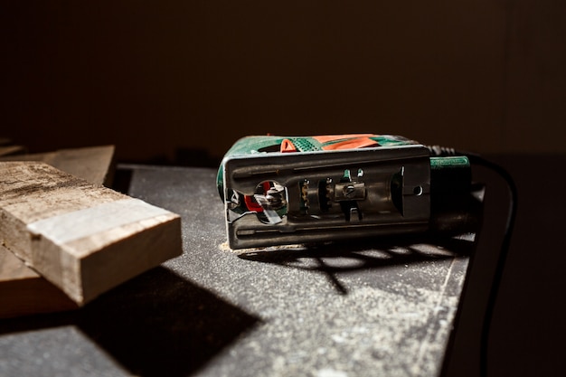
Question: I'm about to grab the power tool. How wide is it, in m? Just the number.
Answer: 0.083

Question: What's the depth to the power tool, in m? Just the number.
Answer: 0.640

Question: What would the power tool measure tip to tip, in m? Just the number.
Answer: 0.205

